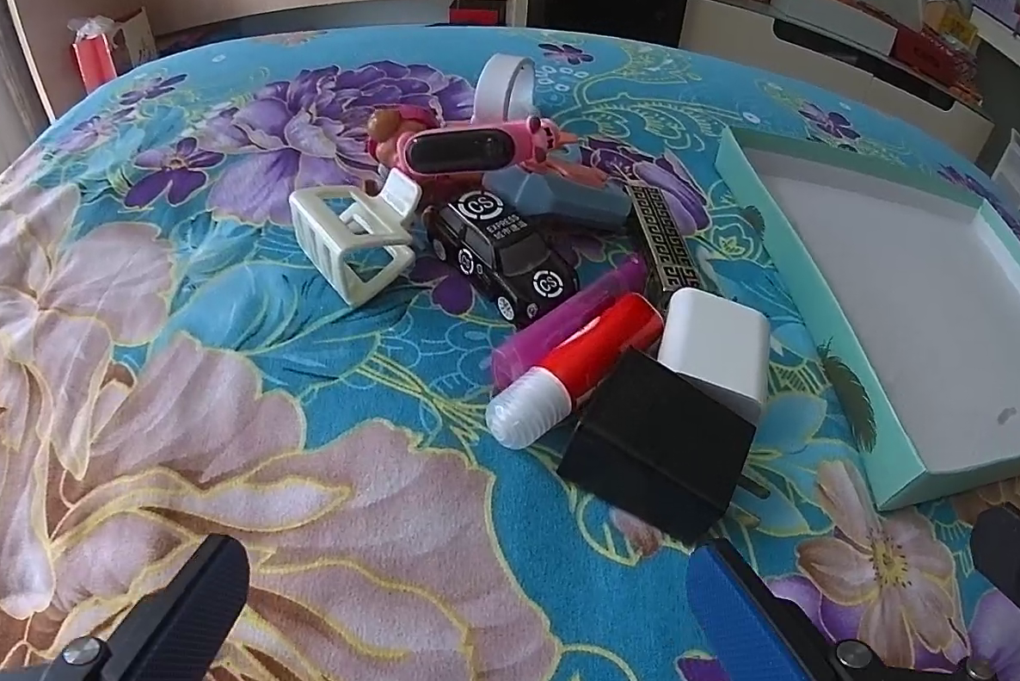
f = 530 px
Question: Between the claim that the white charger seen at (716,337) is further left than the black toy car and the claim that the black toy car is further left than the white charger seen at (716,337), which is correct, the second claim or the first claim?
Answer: the second claim

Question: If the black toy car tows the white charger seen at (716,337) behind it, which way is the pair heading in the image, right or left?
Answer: left

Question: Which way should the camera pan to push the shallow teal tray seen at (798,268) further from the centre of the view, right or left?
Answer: left

